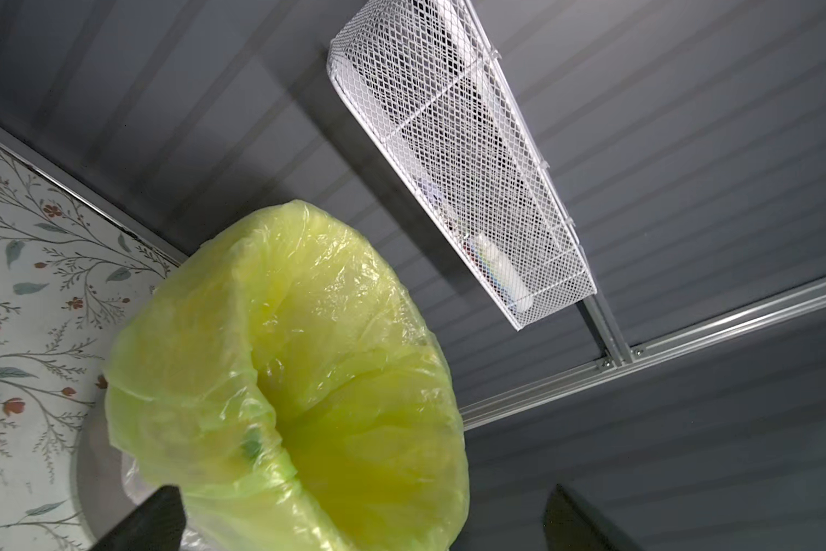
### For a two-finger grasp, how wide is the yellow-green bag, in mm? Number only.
259

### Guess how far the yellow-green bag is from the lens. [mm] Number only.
414

